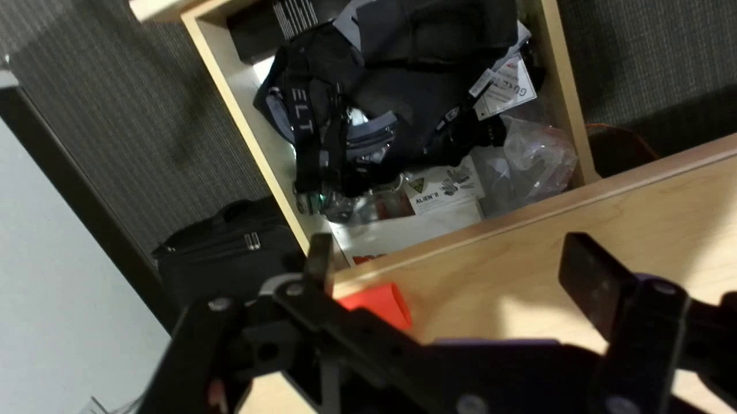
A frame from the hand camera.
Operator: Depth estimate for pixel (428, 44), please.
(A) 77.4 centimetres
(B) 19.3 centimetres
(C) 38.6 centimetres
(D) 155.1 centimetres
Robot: (C)
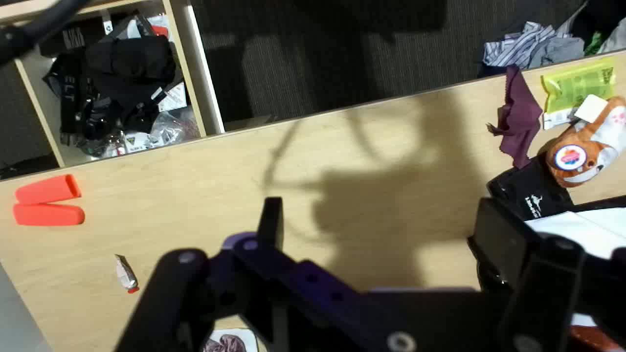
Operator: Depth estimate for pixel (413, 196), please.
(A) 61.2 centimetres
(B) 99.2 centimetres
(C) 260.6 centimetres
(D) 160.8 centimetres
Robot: (A)
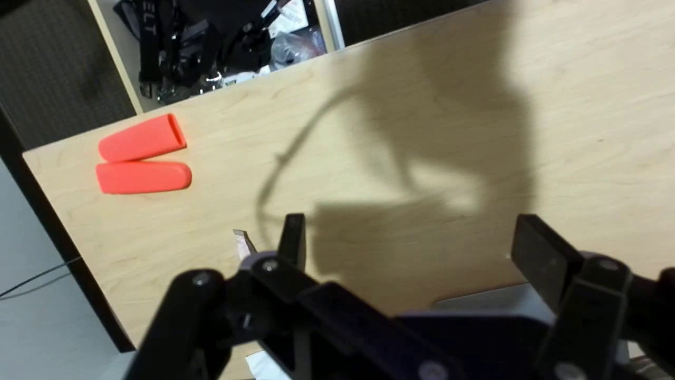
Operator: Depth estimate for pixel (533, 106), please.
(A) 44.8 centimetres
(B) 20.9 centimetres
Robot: (A)
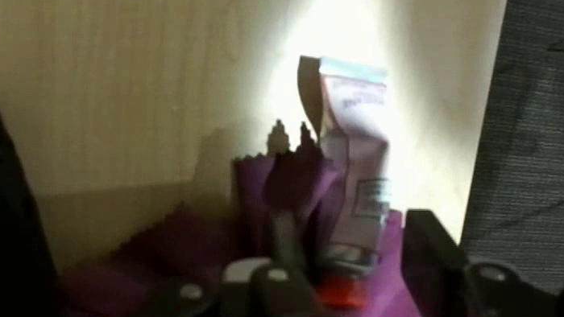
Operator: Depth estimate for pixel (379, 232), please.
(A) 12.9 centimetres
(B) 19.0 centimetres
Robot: (B)
